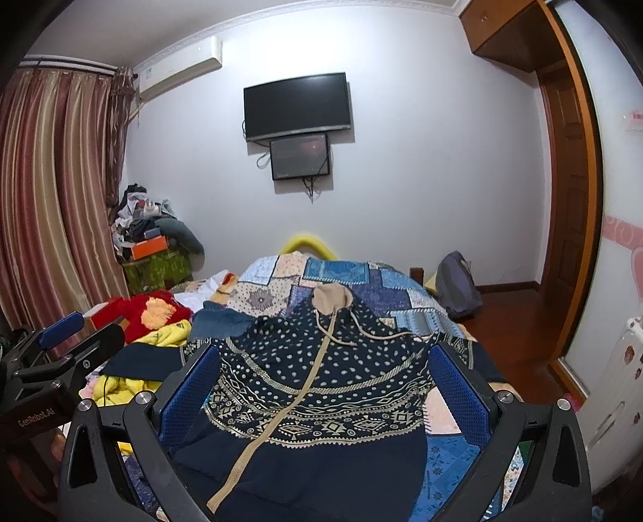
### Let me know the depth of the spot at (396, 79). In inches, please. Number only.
51.7

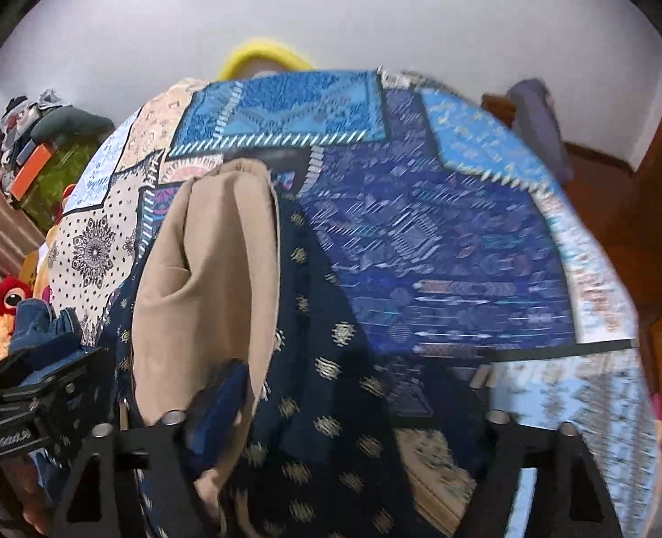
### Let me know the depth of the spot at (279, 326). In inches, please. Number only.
4.6

